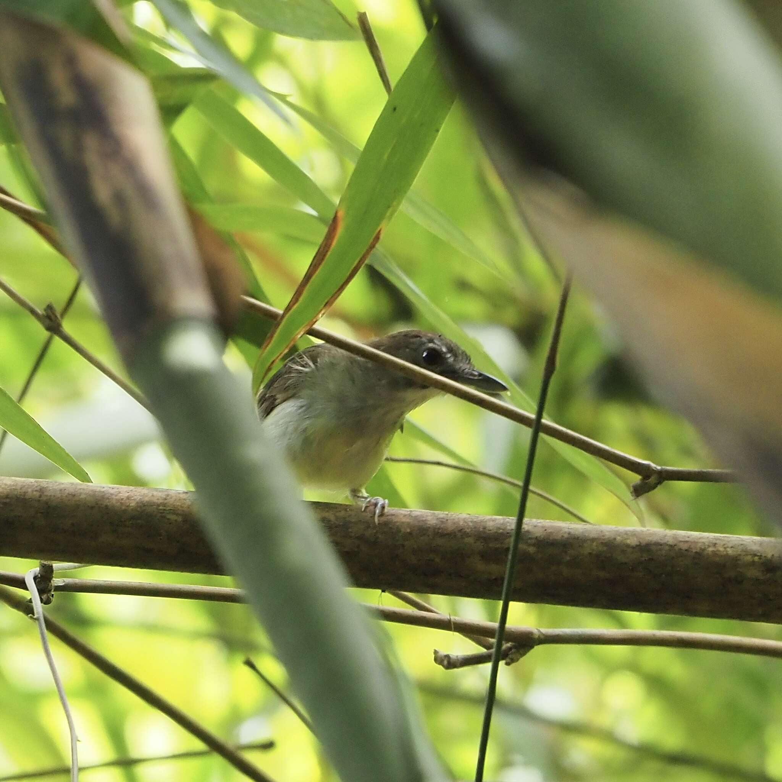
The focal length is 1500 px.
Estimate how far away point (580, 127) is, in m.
0.33
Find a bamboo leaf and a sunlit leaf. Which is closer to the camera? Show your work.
Bamboo leaf: at (379, 259), depth ≈ 56.8 cm
Sunlit leaf: at (368, 194), depth ≈ 47.2 cm
Depths: 47.2 < 56.8
Answer: sunlit leaf
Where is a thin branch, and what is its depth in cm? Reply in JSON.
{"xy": [504, 409], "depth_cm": 54.8}
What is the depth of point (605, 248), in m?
0.32
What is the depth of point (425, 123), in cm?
47.4
